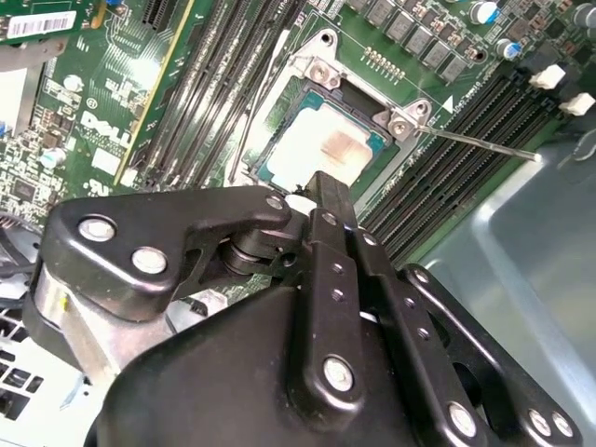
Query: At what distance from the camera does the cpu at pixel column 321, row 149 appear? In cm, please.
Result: 18.3 centimetres
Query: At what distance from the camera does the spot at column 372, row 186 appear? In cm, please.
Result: 20.1 centimetres
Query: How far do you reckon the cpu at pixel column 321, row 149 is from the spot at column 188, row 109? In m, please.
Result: 0.068 metres
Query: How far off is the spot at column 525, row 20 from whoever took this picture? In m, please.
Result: 0.156 metres
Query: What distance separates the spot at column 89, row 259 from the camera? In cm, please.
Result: 6.3 centimetres
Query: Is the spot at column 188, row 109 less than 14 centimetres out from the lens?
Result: No
